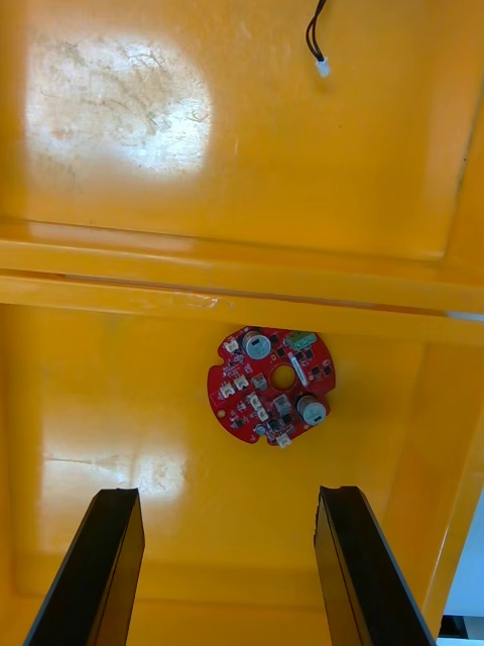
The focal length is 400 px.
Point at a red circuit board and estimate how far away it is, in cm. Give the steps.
Location: (232, 389)
Edge pixels: (208, 380), (328, 391)
Size in the image = √((328 − 208)² + (391 − 380)²) = 121 px
Real size ≈ 8.7 cm
Depth = focal length × real size ÷ size in the image = 400 × 8.7 ÷ 121 = 28.8 cm
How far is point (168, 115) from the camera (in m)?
0.240
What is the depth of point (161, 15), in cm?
22.6
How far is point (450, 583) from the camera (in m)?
0.258
